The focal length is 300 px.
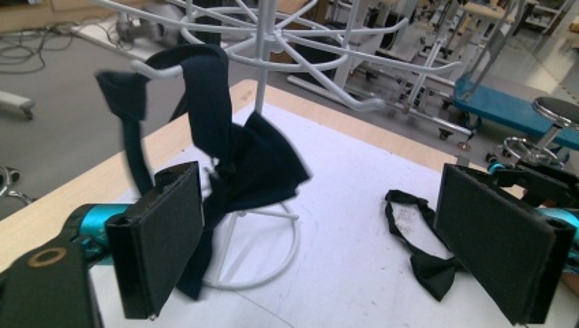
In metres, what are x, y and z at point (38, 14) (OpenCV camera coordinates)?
(-1.708, -1.018, 2.008)

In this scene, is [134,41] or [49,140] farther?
[134,41]

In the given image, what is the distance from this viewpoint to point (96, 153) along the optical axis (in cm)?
123.3

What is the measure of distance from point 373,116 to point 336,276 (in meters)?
1.821

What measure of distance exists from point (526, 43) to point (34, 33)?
5.752 m

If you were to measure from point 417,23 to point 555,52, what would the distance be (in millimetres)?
2223

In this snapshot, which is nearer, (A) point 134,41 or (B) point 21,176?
(B) point 21,176

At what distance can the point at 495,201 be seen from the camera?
0.072 meters

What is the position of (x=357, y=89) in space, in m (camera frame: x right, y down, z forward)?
(0.517, -0.571, 2.274)

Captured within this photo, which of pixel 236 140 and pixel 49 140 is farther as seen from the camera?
pixel 49 140

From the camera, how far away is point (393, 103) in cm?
212.2

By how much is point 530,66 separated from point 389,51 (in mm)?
2072

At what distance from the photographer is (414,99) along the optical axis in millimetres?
1991

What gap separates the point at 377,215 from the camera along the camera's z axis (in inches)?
14.47

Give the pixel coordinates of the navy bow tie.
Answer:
(226, 144)

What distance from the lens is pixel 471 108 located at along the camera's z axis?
195.2cm

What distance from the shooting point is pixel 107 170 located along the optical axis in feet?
1.198

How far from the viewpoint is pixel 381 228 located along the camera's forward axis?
1.153 ft
